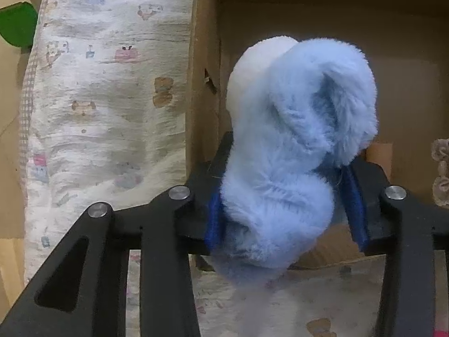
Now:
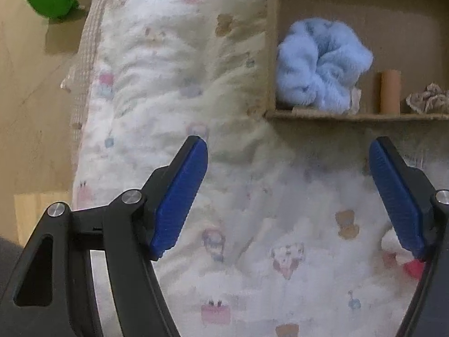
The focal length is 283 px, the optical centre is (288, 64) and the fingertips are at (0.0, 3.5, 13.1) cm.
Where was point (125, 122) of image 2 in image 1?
[58, 220]
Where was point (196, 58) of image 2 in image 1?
[132, 135]
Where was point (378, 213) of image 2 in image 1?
[359, 315]
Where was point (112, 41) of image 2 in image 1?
[41, 112]
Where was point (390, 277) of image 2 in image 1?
out of view
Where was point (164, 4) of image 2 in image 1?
[94, 65]
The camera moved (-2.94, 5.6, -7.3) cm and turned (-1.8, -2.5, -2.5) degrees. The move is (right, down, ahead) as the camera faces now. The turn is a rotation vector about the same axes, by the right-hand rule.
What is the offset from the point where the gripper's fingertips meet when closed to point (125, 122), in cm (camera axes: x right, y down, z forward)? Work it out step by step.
Match in image 1: (58, 220)
Lens distortion: too large to triangulate
Depth by eye ≈ 22.4 cm
Right of the camera ≈ -14.9 cm
Down from the camera ≈ 5.3 cm
From the fingertips = (right, down, depth) - fingertips = (-14.9, 5.3, 22.4) - (0.0, 3.5, 13.1) = (-14.9, 1.8, 9.3) cm
Would closing now pinch that exact spot? no
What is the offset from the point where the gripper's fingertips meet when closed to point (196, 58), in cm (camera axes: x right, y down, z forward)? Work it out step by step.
Match in image 1: (132, 135)
Lens distortion: too large to triangulate
Depth by eye ≈ 29.1 cm
Right of the camera ≈ -9.8 cm
Down from the camera ≈ -0.7 cm
From the fingertips = (right, down, depth) - fingertips = (-9.8, -0.7, 29.1) - (0.0, 3.5, 13.1) = (-9.8, -4.2, 16.0) cm
Would closing now pinch that exact spot? no
